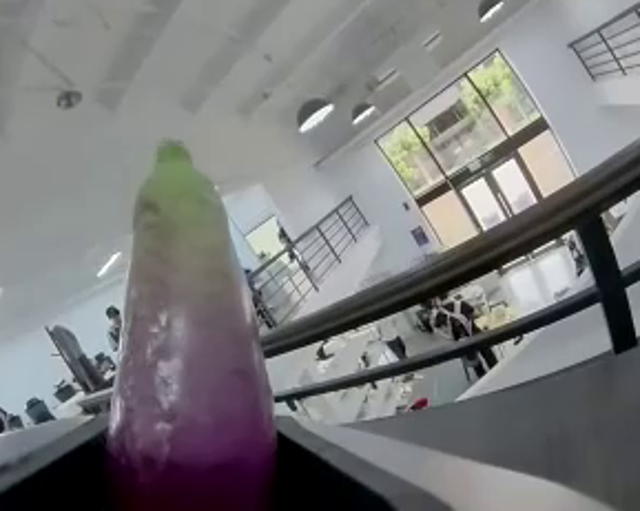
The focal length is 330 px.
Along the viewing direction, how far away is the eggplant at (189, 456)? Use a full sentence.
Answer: In this image, the depth of the eggplant at (189, 456) is roughly 0.07 m.
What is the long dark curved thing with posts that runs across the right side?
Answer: A railing.
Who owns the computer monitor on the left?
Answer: Can't tell from the photo.
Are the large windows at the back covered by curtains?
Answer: No, they are uncovered.
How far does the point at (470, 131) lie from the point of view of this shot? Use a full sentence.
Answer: The point at (470, 131) appears at a camera distance of 6.93 m.
